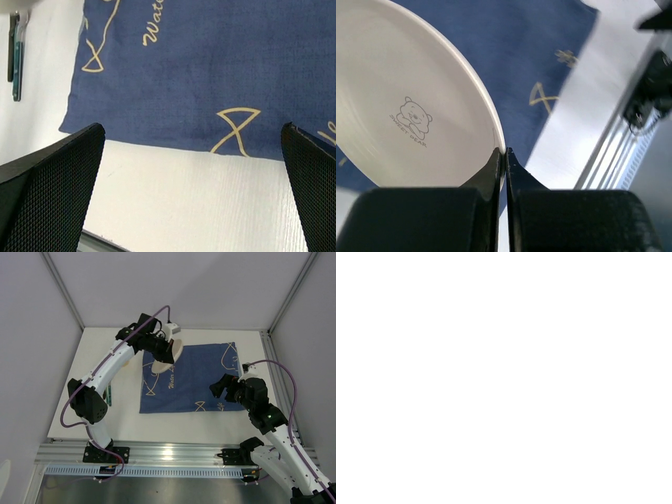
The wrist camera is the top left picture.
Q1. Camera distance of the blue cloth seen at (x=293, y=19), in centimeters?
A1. 32.1 cm

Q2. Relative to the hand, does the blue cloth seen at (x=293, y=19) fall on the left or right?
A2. Right

